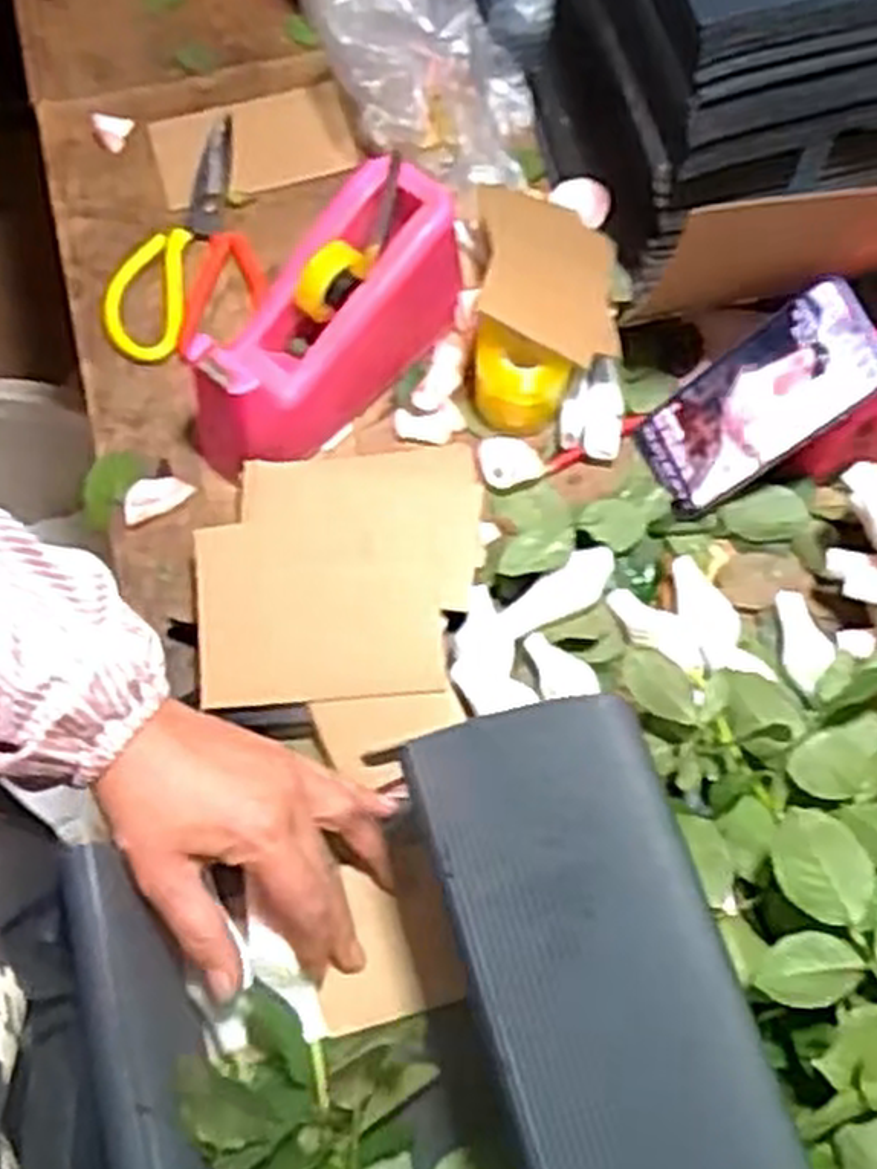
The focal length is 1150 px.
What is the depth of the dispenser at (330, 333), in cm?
72.5
